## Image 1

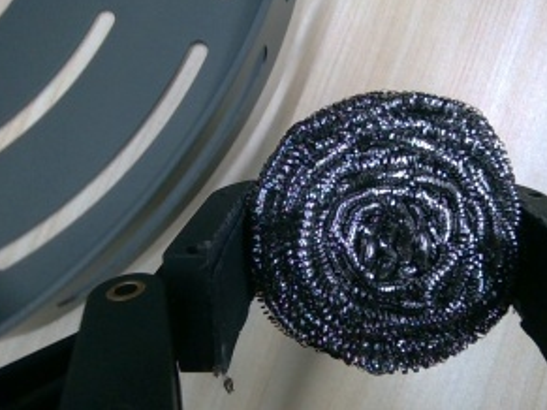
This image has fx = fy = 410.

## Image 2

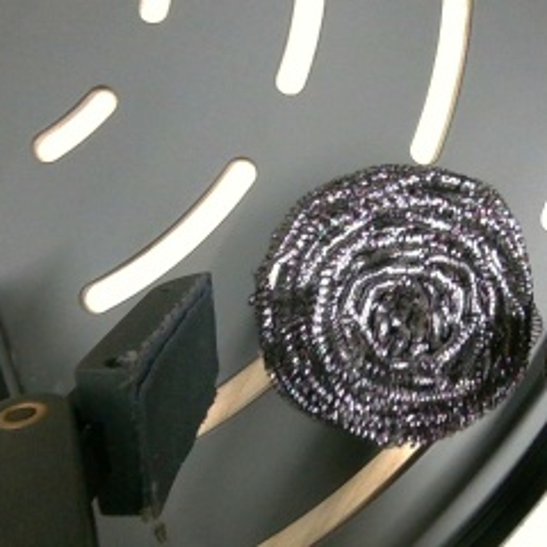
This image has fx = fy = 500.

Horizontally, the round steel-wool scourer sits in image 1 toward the right.
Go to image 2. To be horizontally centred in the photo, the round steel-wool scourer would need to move left.
